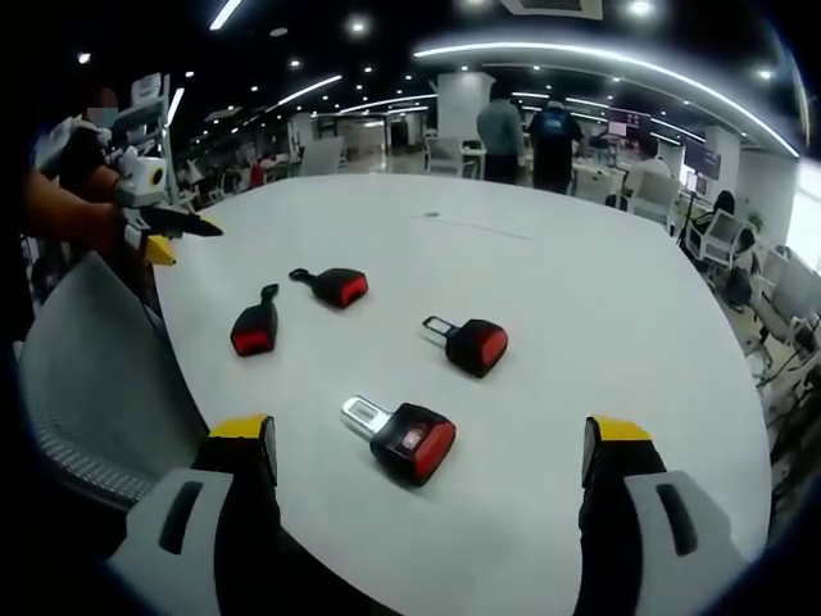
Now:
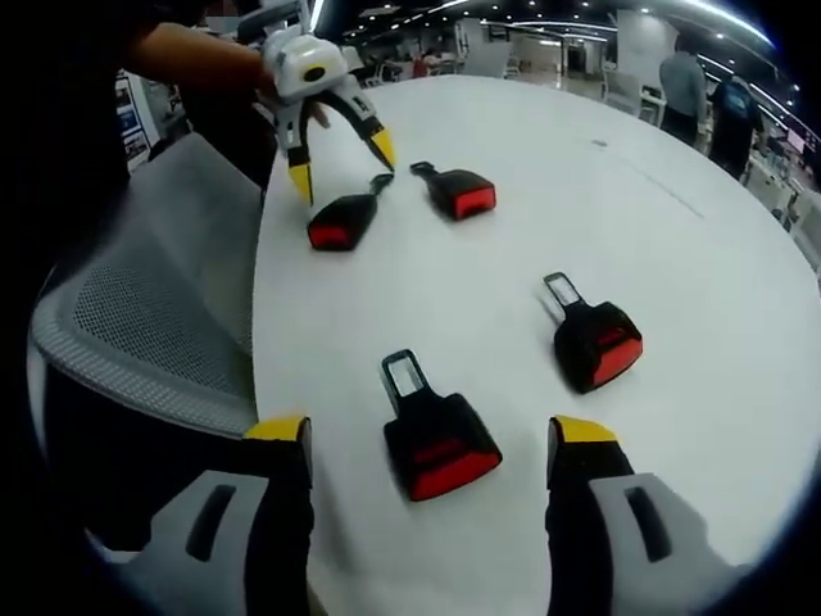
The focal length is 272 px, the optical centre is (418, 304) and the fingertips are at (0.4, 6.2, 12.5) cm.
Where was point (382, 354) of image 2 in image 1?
[337, 408]
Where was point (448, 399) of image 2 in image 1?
[402, 407]
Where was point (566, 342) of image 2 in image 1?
[454, 351]
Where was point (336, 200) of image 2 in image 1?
[243, 313]
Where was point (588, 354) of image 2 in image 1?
[473, 348]
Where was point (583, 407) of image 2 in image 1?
[486, 383]
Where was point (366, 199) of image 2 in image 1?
[266, 307]
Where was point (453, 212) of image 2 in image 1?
[340, 302]
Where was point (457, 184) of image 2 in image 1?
[337, 280]
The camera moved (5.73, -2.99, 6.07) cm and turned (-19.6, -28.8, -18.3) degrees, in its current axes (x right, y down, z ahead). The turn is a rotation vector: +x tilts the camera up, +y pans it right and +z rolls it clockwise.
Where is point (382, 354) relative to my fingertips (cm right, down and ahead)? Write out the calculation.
Same point in image 1: (337, 408)
Lens distortion: too large to triangulate
Depth by eye ≈ 18.1 cm
Right of the camera = (x − centre x) × depth ÷ focal length = (382 − 418) × 18.1 ÷ 272 = -2.4 cm
Down from the camera = (y − centre y) × depth ÷ focal length = (354 − 304) × 18.1 ÷ 272 = 3.3 cm
From the fingertips = (right, down, depth) − fingertips = (-2.4, 3.3, 18.1) − (0.4, 6.2, 12.5) = (-2.8, -2.9, 5.6) cm
Would the fingertips close on that exact spot? no
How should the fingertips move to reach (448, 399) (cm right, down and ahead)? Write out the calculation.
Same point in image 1: (402, 407)
Lens distortion: small
Without the rotation = (402, 407) rotated by (19.6, 28.8, 18.3) degrees = (524, 325)
Disparity in x = 524 − 448 = 76 px
Pixels from centre = 524 − 418 = 106 px
Depth = (focal length × move right − pixels from centre × move ahead) ÷ disparity = (272 × 5.73 − 106 × 6.07) ÷ 76 = (1558.56 − 643.42) ÷ 76 = 915.14 ÷ 76 = 12.0 cm
Right of the camera ≈ 1.4 cm
Down from the camera ≈ 4.4 cm
From the fingertips = (right, down, depth) − fingertips = (1.4, 4.4, 12.0) − (0.4, 6.2, 12.5) = (1.0, -1.8, -0.5) cm
Would the fingertips close on that exact spot? maybe
